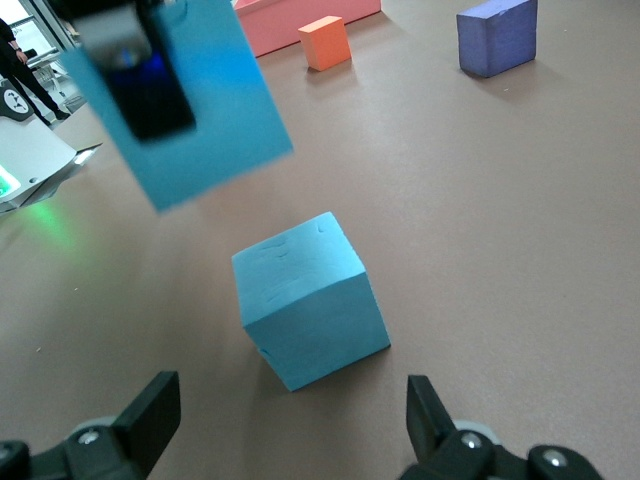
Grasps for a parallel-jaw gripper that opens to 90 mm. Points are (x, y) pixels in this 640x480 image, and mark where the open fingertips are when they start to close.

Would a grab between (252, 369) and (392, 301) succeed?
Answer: Yes

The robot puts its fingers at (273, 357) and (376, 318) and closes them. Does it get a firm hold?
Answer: No

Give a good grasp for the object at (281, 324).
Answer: [[248, 372], [381, 271]]

